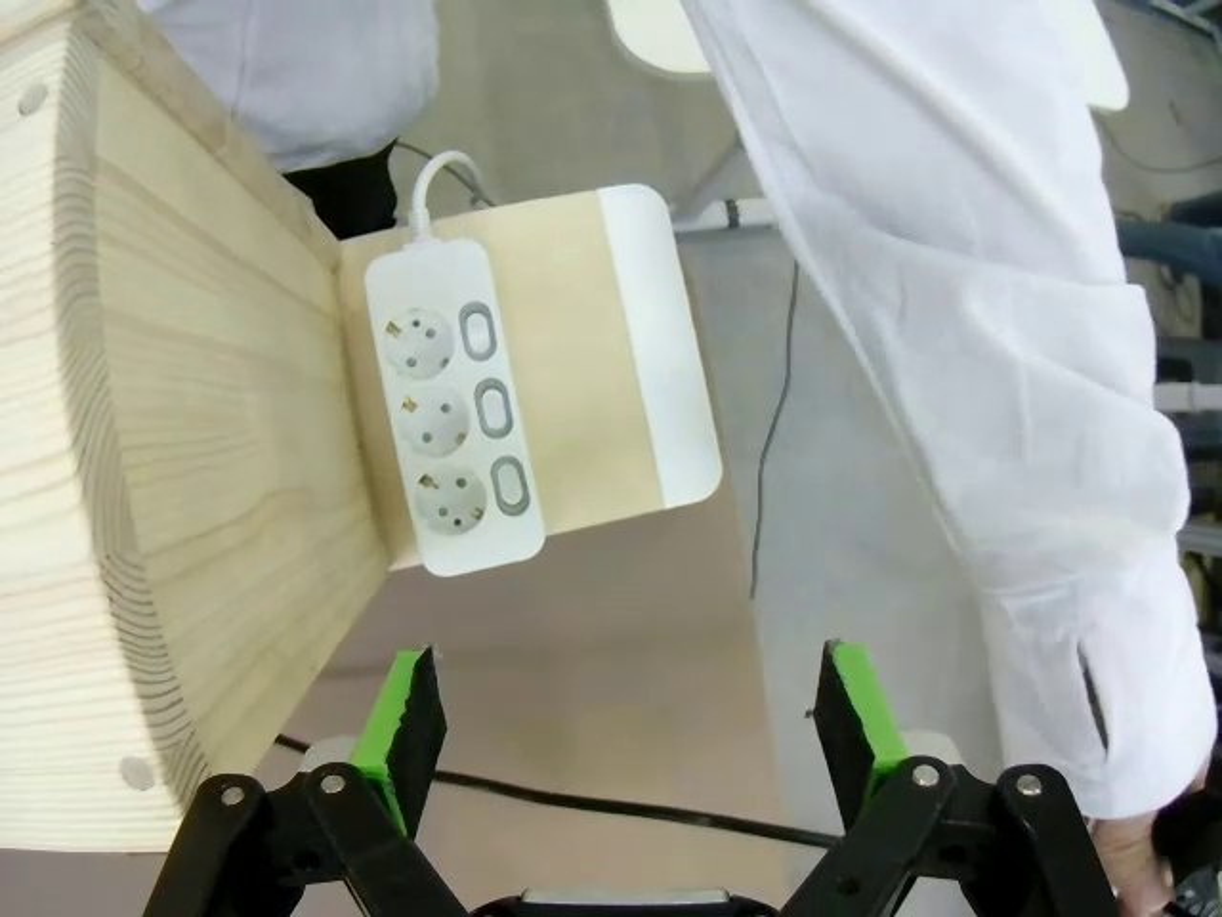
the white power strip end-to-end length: 7in.
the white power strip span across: 3in.
